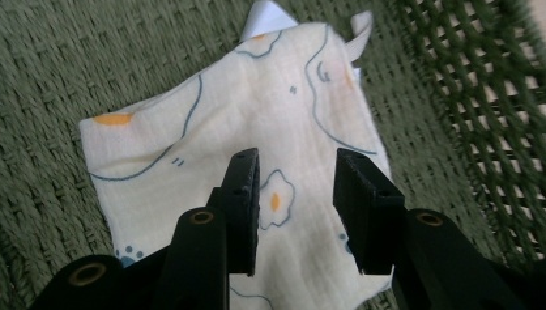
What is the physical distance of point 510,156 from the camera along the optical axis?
152 millimetres

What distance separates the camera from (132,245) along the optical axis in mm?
136

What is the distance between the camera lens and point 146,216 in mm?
137

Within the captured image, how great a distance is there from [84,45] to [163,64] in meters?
0.04

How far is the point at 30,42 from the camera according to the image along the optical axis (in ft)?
0.48

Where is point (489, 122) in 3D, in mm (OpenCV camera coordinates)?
(119, -18, 155)

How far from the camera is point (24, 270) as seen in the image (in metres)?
0.14

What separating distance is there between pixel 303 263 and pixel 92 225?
11.2 centimetres

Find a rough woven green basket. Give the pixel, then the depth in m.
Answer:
(55,69), 0.148 m

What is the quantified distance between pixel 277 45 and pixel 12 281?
0.572 ft

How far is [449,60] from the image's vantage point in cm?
16.2

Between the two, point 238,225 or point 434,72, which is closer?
point 238,225

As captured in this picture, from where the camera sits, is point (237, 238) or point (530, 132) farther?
point (530, 132)

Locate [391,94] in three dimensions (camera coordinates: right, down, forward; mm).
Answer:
(75, -38, 180)

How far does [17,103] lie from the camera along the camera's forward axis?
5.64 inches

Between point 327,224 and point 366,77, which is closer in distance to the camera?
point 327,224

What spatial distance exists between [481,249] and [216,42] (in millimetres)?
210

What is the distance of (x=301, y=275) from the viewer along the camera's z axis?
0.15 m
